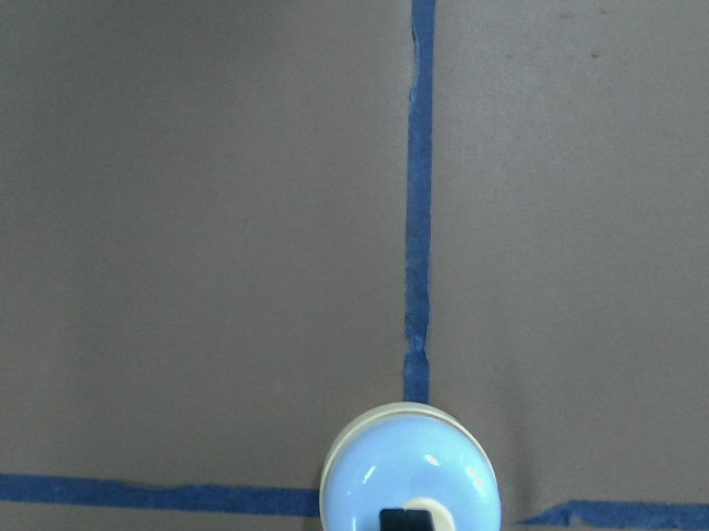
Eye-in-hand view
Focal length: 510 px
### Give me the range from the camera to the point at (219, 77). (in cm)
21.5 cm

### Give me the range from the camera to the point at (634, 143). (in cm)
21.5 cm

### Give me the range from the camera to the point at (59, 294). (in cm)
20.2 cm

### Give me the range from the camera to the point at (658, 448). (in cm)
20.0 cm

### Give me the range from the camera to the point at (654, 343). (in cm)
20.5 cm

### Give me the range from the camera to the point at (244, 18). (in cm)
21.8 cm

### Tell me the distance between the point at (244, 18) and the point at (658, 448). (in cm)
24.4 cm

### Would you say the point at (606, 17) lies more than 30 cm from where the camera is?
no

